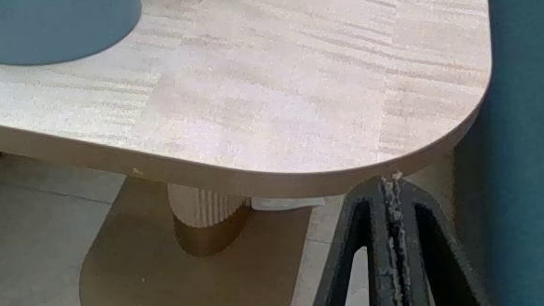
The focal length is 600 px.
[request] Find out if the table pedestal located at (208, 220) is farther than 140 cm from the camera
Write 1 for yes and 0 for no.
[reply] 0
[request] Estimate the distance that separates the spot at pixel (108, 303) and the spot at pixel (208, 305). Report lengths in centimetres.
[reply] ~17.4 cm.
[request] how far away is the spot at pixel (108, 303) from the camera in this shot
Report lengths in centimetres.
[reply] ~107.4 cm.
